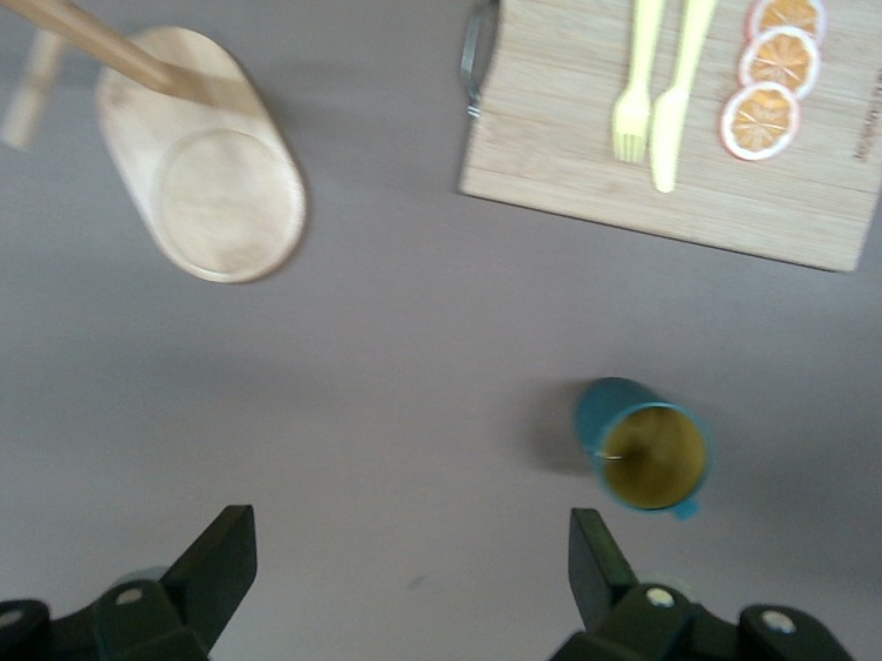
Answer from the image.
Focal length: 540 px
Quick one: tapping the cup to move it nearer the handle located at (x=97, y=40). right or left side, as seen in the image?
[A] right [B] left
A
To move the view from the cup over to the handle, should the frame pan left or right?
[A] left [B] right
A
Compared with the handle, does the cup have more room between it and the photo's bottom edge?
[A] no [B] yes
A
